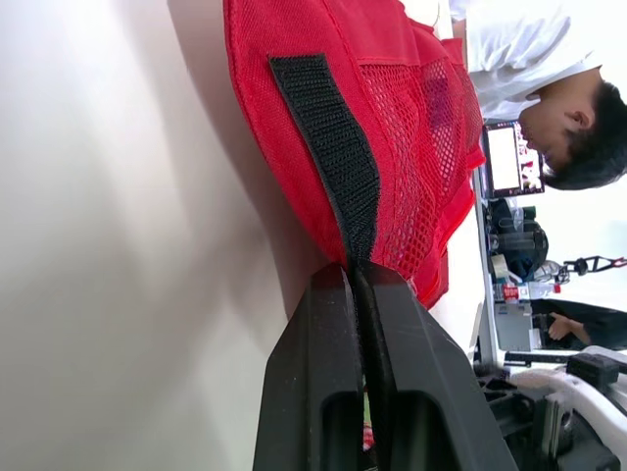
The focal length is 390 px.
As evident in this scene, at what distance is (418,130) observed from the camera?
167 mm

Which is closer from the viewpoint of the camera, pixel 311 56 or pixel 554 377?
pixel 311 56

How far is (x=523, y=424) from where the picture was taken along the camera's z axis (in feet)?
0.508

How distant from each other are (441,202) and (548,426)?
0.334ft

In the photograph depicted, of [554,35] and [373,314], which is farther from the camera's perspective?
[554,35]

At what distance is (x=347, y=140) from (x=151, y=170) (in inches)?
1.93

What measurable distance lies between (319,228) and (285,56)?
4.5 centimetres

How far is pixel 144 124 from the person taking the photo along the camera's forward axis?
0.085 meters

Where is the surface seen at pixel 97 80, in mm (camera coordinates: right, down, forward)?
(-45, -33, 77)

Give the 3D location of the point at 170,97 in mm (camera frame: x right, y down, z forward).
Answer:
(-35, -34, 91)

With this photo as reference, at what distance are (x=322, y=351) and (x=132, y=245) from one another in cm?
4.7

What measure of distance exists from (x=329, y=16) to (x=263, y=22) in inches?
1.52

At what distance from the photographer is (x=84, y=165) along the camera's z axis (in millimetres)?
74

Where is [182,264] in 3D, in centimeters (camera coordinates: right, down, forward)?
(-3.1, 0.6, 8.8)

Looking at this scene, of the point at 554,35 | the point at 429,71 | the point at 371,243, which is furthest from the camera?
the point at 554,35

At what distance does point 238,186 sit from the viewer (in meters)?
0.106

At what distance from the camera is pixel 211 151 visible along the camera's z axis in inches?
3.93

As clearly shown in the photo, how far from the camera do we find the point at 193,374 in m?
0.086

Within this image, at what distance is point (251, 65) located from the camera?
91 millimetres

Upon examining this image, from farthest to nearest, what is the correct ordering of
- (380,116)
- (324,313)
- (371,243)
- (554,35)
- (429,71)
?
(554,35) > (429,71) > (380,116) > (371,243) > (324,313)

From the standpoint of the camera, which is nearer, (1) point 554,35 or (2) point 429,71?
(2) point 429,71

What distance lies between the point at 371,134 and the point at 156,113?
0.067m

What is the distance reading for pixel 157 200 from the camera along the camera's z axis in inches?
3.37
